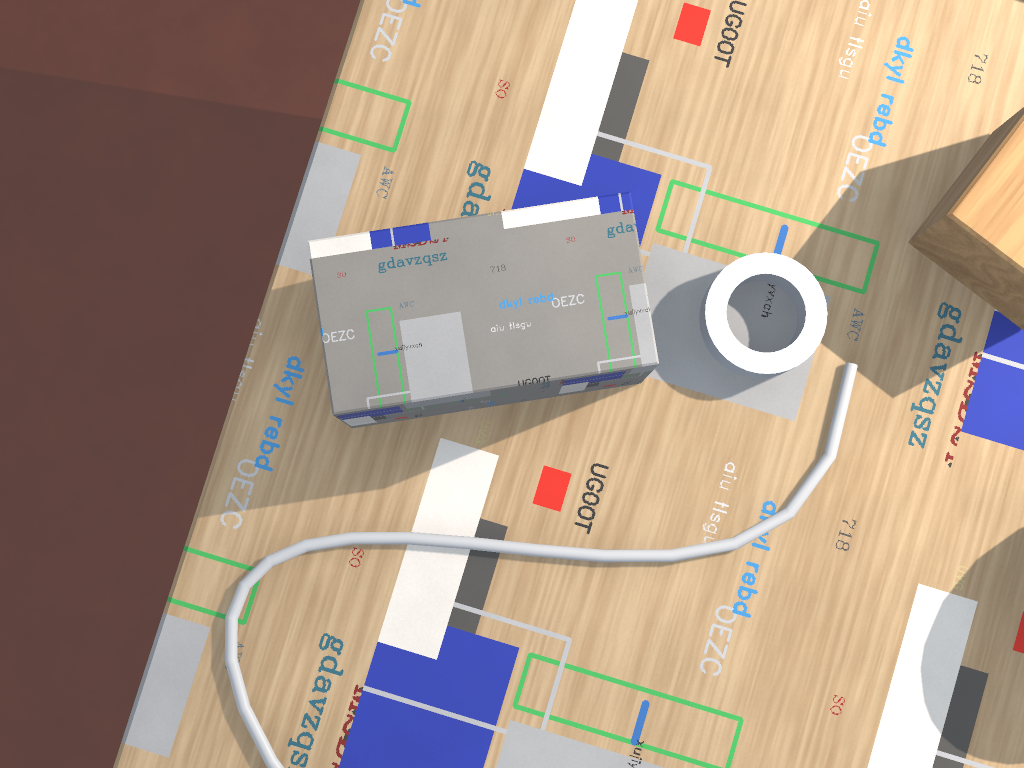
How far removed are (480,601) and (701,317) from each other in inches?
5.78

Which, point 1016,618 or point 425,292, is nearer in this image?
point 425,292

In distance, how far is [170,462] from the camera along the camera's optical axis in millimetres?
1571

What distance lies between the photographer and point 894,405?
2.134ft

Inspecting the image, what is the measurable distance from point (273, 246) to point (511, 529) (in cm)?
99.7

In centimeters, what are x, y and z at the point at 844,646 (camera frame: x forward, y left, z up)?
(64.1, -13.5, -10.7)

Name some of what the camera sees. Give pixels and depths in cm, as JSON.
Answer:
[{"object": "box", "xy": [483, 310], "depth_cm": 57.5}]

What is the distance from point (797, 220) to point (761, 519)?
0.411 ft

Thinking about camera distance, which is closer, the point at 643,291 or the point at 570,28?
the point at 643,291

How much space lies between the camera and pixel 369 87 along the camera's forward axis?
2.170 ft

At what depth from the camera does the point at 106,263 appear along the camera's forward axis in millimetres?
1589

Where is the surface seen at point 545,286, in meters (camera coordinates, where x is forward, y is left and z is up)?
(0.576, -0.012, 0.036)

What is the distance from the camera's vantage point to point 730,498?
64.7cm

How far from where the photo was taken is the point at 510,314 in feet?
1.885

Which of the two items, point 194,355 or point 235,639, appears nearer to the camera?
point 235,639

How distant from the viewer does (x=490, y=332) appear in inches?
22.60

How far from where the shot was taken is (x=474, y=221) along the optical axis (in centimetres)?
57.8

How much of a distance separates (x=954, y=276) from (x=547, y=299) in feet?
0.615
